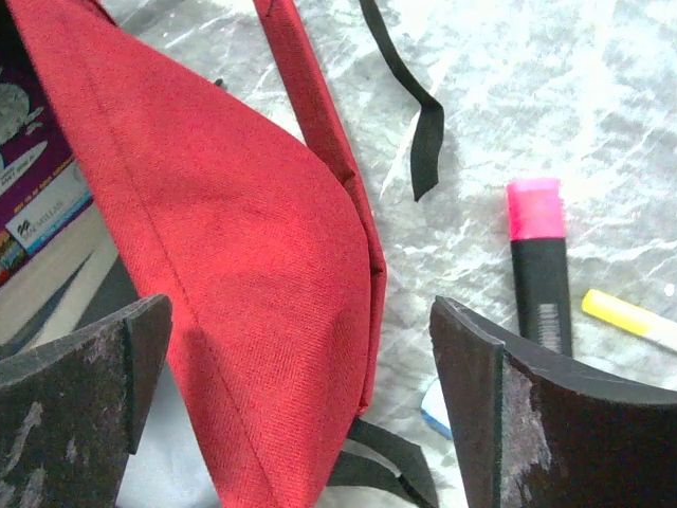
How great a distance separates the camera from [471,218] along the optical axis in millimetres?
269

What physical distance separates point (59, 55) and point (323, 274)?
12.2cm

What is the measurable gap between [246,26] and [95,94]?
0.624 ft

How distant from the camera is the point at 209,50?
32.0cm

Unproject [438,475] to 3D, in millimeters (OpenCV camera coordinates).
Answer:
(53, 118, 248)

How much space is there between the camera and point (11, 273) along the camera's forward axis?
9.35 inches

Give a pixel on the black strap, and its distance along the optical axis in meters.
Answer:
(427, 127), 0.273 meters

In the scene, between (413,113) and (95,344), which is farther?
(413,113)

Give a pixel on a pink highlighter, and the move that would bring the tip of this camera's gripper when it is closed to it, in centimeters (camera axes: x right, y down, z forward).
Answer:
(537, 265), offset (11.7, -1.2, 9.5)

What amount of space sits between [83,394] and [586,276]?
0.247m

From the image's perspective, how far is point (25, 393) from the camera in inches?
2.98

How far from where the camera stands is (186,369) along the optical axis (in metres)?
0.159

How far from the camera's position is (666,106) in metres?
0.263

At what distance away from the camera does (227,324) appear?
163 mm

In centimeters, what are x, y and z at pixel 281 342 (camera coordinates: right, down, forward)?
(-2.0, 3.1, 16.3)

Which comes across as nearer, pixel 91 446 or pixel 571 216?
pixel 91 446

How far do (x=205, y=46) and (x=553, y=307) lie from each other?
282 millimetres

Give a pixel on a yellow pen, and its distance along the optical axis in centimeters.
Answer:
(663, 337), 23.8 centimeters

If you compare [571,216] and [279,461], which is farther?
[571,216]

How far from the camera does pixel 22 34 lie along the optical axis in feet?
0.495
